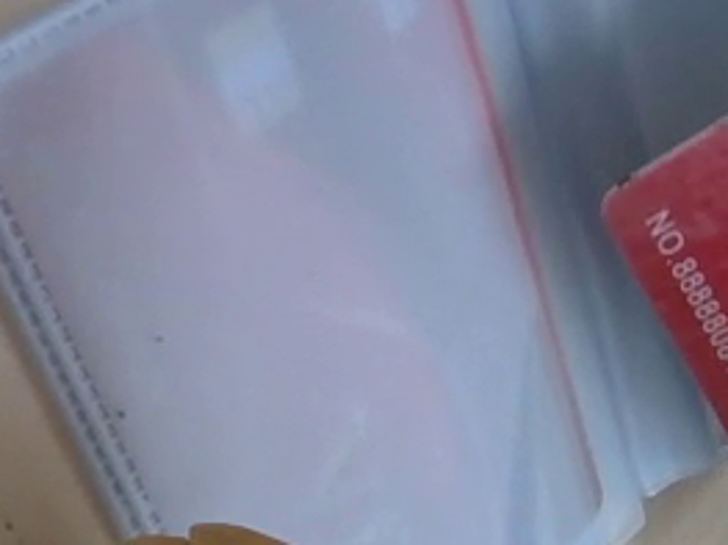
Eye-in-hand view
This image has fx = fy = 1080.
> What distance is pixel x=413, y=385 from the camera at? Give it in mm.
about 122 millimetres
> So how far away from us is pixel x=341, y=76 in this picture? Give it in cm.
about 10.8 centimetres
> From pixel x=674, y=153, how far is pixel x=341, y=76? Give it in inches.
about 1.4 inches
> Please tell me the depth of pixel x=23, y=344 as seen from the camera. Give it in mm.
about 93 millimetres
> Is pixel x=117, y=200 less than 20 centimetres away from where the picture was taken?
yes
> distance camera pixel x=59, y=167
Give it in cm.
about 9.1 centimetres
